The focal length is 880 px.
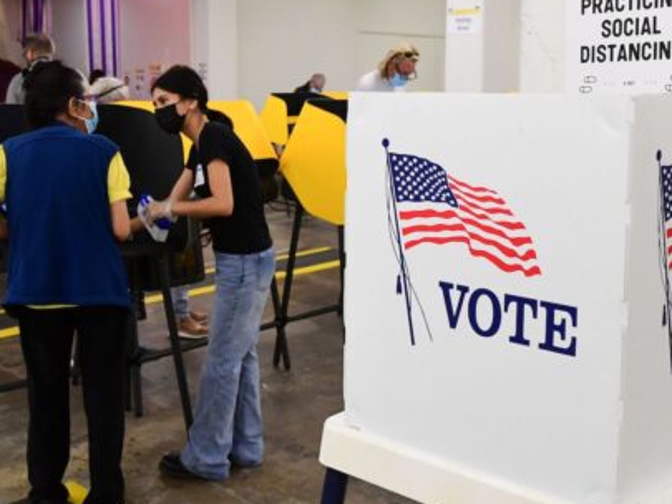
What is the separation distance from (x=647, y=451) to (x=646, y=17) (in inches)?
32.5

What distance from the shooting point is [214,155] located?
2738 mm

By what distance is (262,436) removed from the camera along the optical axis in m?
3.34

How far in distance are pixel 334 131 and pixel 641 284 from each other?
3.00 meters

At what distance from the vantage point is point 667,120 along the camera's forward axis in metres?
1.03

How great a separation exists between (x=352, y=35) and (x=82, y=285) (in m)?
12.8

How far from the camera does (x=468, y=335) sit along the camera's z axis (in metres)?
1.13

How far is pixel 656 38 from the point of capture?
5.01ft

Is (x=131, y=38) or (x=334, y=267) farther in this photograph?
(x=131, y=38)

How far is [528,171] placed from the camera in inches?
41.5

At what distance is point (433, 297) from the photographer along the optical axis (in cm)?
117

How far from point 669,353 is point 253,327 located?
1932mm

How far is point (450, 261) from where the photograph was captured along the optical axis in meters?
1.15

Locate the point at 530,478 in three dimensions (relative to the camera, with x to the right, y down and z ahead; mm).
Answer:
(235, 275, 1091)

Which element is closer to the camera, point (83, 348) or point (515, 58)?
point (83, 348)

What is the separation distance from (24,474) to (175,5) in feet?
34.3

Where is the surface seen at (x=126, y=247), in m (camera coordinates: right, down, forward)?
(-0.73, -0.01, 3.08)

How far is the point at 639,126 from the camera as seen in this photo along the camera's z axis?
3.17ft

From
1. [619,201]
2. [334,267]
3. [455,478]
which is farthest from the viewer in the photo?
[334,267]

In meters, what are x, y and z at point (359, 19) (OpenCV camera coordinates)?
(0.39, -3.92, 14.75)

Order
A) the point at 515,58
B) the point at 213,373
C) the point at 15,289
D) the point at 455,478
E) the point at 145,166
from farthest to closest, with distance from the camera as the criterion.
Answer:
the point at 515,58 → the point at 145,166 → the point at 213,373 → the point at 15,289 → the point at 455,478

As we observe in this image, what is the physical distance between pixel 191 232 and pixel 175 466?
878 millimetres

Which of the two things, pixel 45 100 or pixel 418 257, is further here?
pixel 45 100
